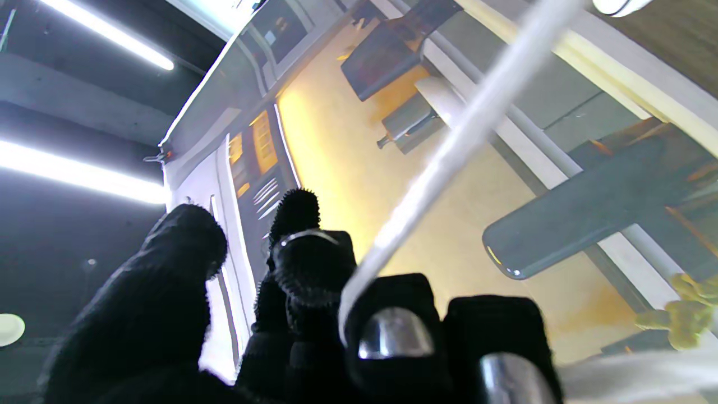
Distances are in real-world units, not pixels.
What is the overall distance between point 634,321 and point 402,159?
0.364 m

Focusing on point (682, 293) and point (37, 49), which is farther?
point (37, 49)

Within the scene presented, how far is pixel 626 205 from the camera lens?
34.0 cm

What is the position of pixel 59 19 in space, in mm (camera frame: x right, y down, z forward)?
(-2570, -1762, 2666)

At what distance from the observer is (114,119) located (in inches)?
119.40

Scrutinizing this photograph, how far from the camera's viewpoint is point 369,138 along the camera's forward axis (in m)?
0.585

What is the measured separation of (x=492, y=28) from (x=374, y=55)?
0.745ft

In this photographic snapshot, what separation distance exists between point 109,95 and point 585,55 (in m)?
3.847

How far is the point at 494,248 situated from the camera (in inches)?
16.13

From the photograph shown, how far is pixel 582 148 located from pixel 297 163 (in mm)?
510

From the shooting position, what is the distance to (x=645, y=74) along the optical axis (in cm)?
35.1

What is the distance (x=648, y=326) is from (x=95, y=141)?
3.850 meters

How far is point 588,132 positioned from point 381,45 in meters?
0.418

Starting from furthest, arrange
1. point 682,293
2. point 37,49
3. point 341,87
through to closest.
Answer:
point 37,49 > point 341,87 > point 682,293

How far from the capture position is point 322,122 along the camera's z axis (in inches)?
26.44

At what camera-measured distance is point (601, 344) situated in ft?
1.051

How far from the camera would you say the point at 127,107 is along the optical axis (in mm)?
3106

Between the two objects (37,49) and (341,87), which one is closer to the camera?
(341,87)

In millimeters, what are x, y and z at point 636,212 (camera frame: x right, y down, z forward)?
(318, -5, 333)

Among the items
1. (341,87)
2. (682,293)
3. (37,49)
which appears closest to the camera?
(682,293)

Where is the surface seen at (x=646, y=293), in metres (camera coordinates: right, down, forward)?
(0.308, 0.078, 0.311)

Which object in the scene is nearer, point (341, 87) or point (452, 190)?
point (452, 190)

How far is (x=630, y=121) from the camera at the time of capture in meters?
0.360
